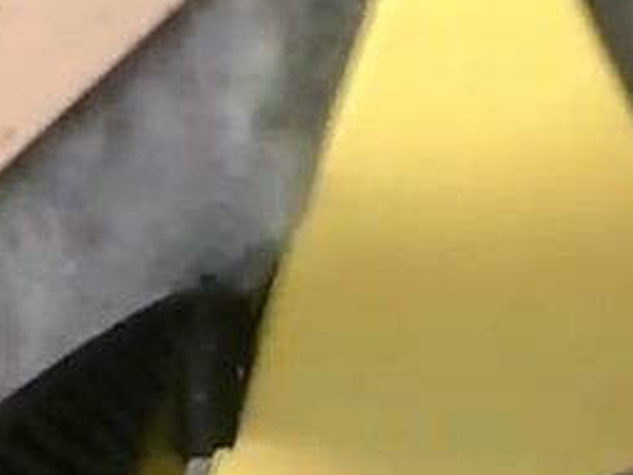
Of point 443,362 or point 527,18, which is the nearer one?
point 527,18

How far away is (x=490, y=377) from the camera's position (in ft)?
0.356

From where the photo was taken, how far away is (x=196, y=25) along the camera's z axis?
9.5 cm

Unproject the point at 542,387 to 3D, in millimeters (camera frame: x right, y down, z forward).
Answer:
(22, 14, 109)

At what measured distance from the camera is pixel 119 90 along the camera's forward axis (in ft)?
0.325

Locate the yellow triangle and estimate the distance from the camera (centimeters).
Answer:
(498, 258), 10.1 centimeters

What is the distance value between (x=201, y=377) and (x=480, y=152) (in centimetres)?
3.5

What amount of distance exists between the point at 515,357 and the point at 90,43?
50 mm

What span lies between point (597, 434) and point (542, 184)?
0.096ft

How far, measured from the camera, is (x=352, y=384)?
11.1 cm

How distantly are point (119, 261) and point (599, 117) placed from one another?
0.158 ft

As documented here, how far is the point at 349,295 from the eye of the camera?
105mm

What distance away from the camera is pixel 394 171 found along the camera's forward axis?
0.318 ft

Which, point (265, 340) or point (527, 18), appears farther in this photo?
point (265, 340)

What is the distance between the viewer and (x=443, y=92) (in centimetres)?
9.2

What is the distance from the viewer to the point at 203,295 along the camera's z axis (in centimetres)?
11.0

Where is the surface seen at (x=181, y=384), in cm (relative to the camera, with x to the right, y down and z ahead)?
(-1.3, 1.4, 10.8)
